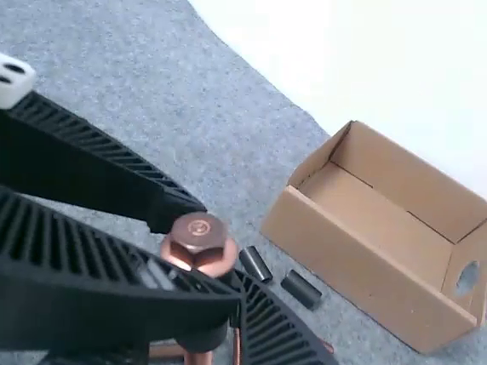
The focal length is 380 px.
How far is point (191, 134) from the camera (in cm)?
45.5
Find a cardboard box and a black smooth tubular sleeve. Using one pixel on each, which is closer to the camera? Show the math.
Cardboard box: pixel (386, 229), depth ≈ 44.4 cm
Black smooth tubular sleeve: pixel (295, 284), depth ≈ 34.0 cm
Compare the depths: 34.0 < 44.4
Closer: black smooth tubular sleeve
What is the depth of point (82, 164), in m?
0.12
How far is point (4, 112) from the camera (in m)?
0.10
